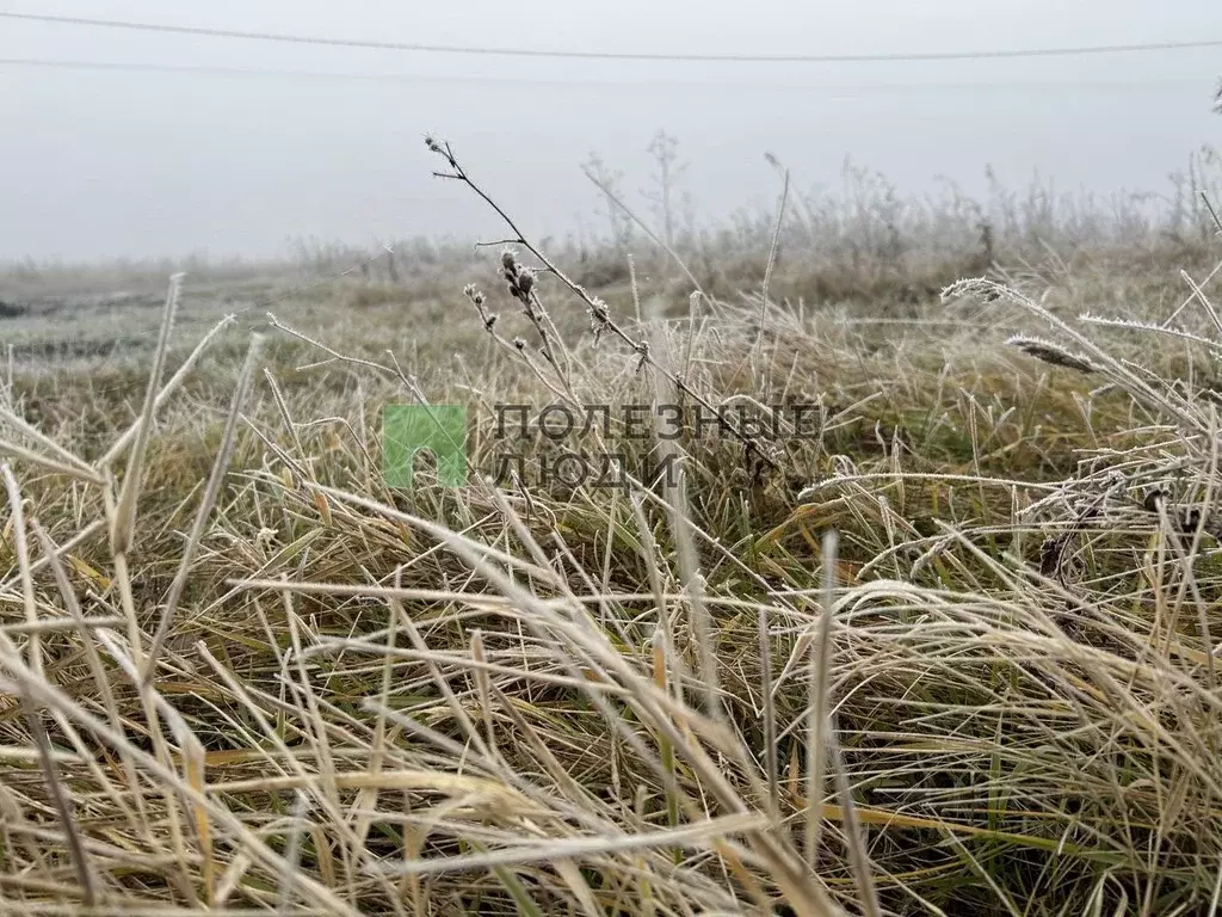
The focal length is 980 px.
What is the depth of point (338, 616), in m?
0.85
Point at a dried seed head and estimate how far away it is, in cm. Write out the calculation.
Pixel: (1053, 354)
Edge pixels: (1010, 339), (1098, 368)
Size in pixels = √((1098 - 1010)² + (368 - 339)²) = 93 px
Actual size ≈ 5.6 cm
Depth = focal length × actual size / size in pixels = 980 × 5.6 / 93 = 59.0 cm
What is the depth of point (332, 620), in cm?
84.9
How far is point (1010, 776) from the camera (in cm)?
58.8
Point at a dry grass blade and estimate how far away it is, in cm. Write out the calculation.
Pixel: (588, 848)
Edge pixels: (387, 869), (764, 822)
Size in pixels = √((764 - 387)² + (869 - 822)²) = 380 px
Actual size ≈ 14.8 cm
Depth = focal length × actual size / size in pixels = 980 × 14.8 / 380 = 38.2 cm
